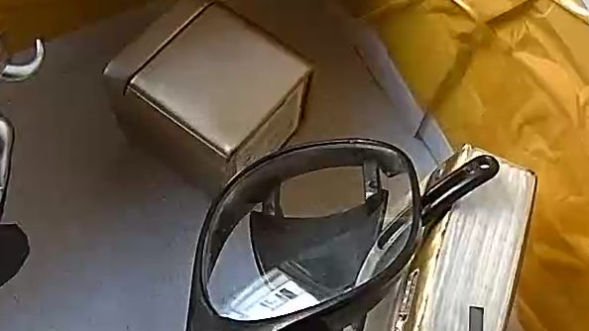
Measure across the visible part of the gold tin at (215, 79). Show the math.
Physical size ≈ 5.4 cm
Edge pixels: (160, 158), (255, 24)
Size in the image = √((255 - 160)² + (158 - 24)²) = 164 px
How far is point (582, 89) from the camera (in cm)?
13.3
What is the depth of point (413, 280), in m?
0.141
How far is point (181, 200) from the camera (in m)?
0.214
